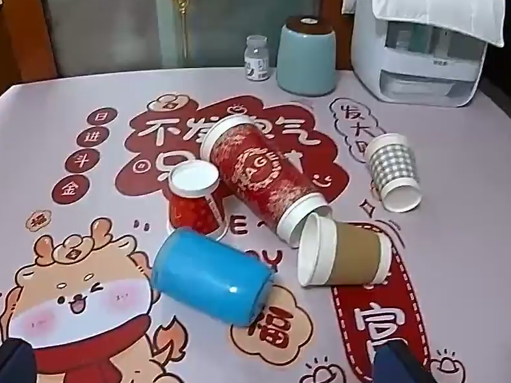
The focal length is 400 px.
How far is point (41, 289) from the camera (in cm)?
42.4
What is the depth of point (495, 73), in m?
2.487
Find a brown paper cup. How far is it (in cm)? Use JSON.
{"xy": [337, 253], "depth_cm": 36.5}
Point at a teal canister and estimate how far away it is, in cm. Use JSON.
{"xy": [305, 69], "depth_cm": 66.7}
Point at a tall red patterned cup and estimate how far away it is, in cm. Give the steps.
Location: (254, 168)
Endpoints: (240, 198), (285, 157)
Span in pixels = sqrt((285 - 240)^2 + (198 - 157)^2) = 61 px
Physical span ≈ 7.0 cm
Depth = focal length * physical span / span in pixels = 400 * 7.0 / 61 = 45.9 cm
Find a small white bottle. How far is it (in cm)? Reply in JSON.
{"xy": [258, 60], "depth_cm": 72.6}
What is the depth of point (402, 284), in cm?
40.1
